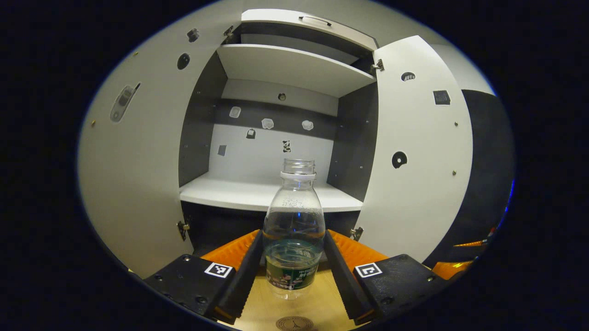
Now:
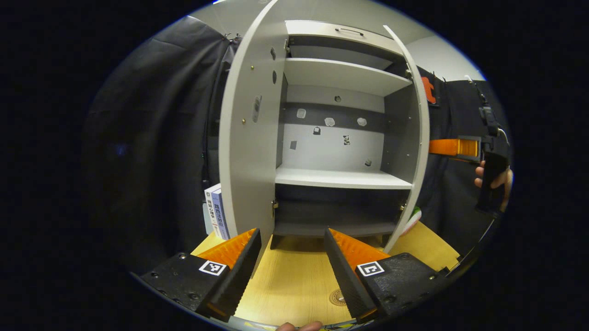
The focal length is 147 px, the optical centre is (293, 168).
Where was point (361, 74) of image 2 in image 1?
[314, 67]
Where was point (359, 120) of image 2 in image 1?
[304, 123]
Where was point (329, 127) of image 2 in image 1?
[267, 129]
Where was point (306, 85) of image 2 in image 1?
[248, 79]
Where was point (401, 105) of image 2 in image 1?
[358, 107]
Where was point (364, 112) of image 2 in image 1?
[312, 115]
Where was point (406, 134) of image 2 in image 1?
[362, 141]
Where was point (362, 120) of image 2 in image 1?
[308, 123]
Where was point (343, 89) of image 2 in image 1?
[291, 86]
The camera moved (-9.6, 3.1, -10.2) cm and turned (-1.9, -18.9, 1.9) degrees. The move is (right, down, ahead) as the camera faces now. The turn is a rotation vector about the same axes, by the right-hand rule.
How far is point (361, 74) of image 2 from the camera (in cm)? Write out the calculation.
Match in image 1: (314, 67)
Lens distortion: too large to triangulate
Estimated depth ~ 41.7 cm
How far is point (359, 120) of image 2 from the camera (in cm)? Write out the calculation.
Match in image 1: (304, 123)
Lens distortion: too large to triangulate
Estimated depth ~ 62.2 cm
